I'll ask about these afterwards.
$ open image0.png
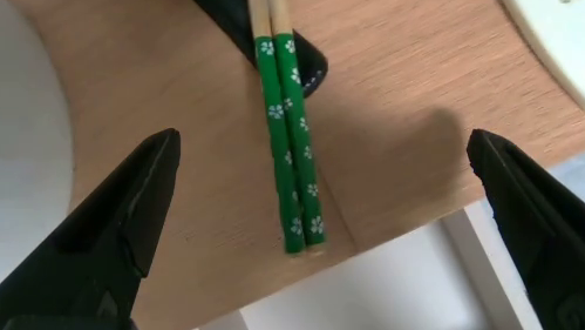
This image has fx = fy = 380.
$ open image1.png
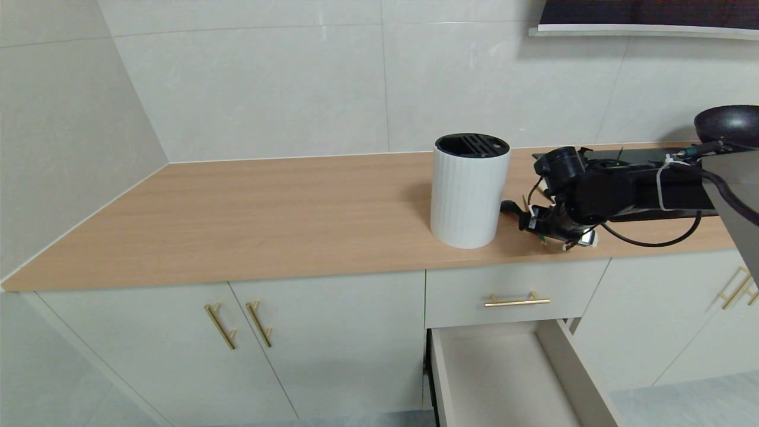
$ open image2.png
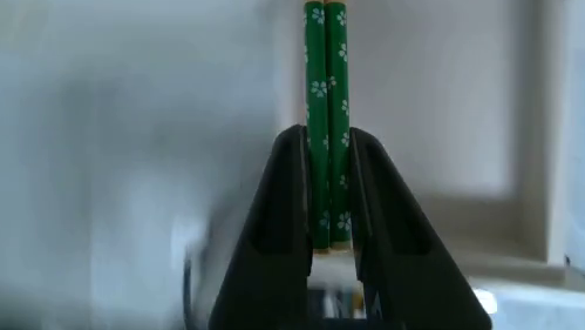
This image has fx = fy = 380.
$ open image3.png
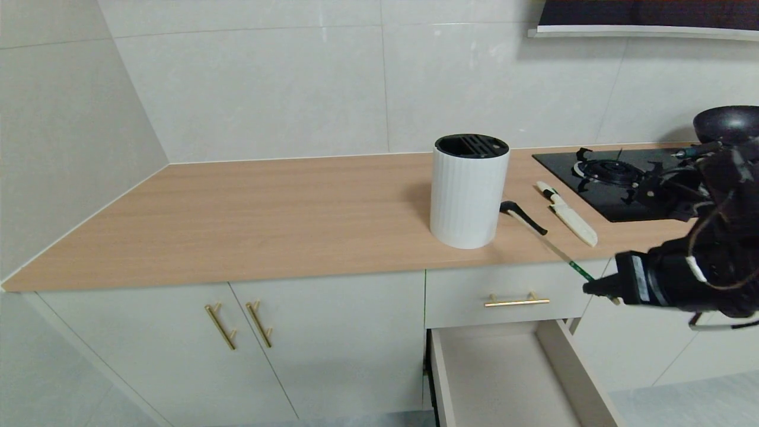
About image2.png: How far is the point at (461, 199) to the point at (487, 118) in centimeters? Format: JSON {"value_cm": 13.4}
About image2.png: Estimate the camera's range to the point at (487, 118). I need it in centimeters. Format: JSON {"value_cm": 59.6}
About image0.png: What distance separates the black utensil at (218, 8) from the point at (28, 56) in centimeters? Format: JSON {"value_cm": 7.9}
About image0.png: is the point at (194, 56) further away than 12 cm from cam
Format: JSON {"value": true}
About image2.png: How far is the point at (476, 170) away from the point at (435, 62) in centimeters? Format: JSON {"value_cm": 18.5}
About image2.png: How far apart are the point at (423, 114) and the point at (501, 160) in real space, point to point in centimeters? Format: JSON {"value_cm": 13.7}
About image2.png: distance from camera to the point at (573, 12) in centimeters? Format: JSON {"value_cm": 49.8}
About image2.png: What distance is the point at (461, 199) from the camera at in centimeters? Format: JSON {"value_cm": 61.1}
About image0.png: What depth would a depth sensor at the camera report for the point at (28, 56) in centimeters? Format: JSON {"value_cm": 15.4}
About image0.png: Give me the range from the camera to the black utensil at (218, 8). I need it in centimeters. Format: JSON {"value_cm": 15.7}
